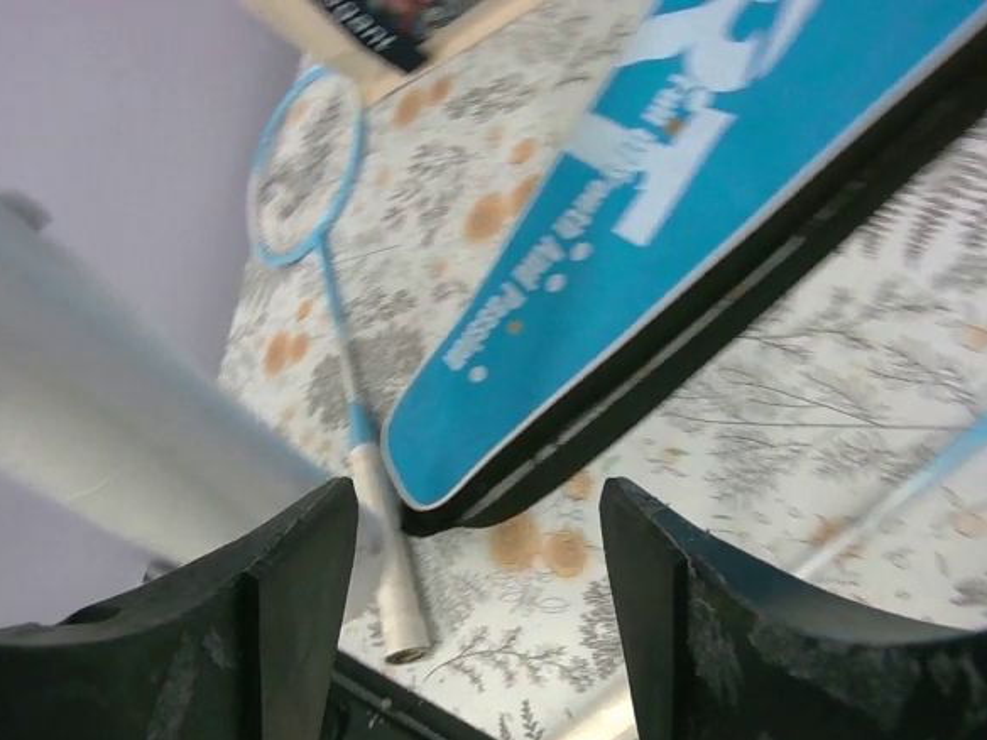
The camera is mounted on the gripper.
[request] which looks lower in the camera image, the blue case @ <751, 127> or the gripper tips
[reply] the gripper tips
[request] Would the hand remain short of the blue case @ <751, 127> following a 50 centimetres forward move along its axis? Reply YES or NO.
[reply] NO
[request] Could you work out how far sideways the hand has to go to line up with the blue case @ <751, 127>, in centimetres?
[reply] right 14.4 centimetres
